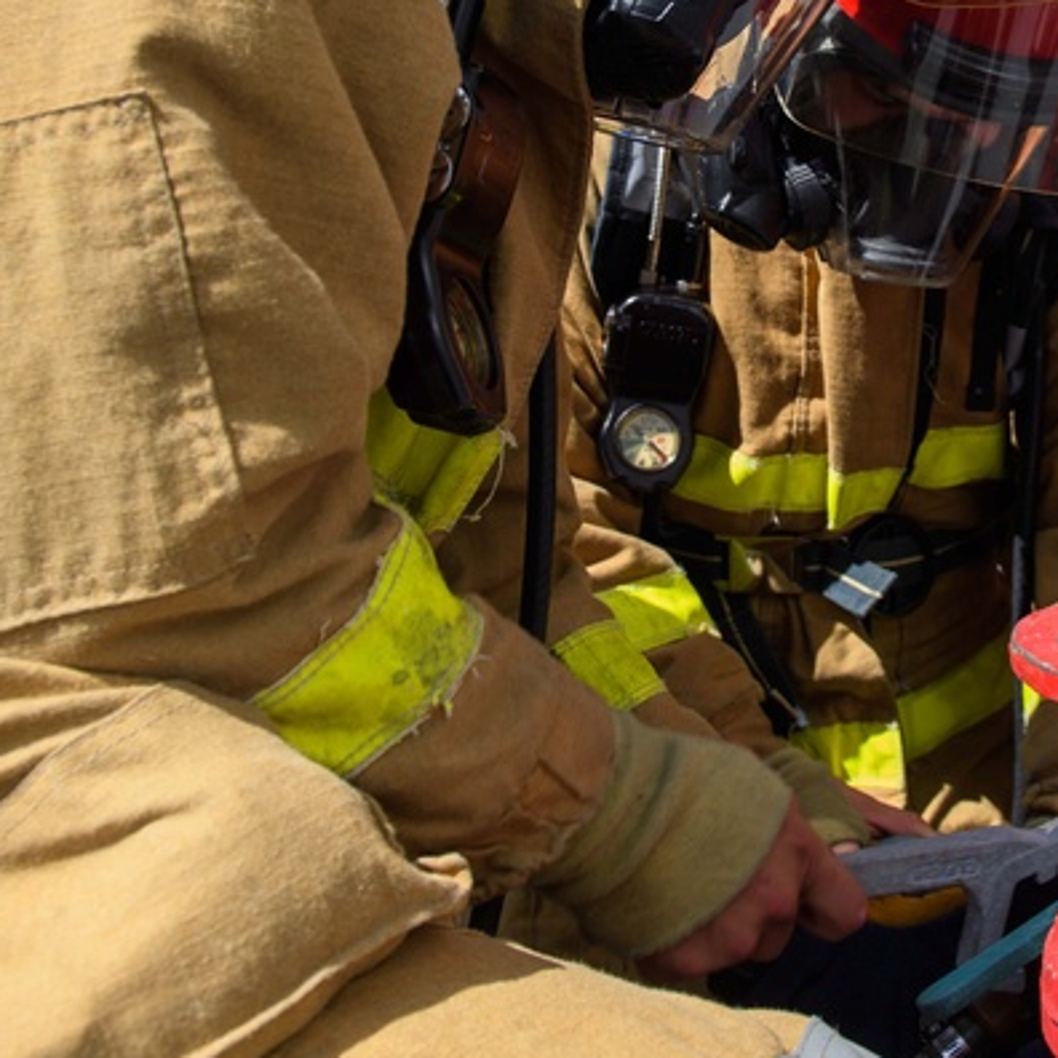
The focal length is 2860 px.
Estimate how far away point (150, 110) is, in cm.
103.2
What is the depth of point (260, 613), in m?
1.082
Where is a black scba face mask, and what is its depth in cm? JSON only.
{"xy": [866, 183], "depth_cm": 175.0}
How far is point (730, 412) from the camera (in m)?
1.873
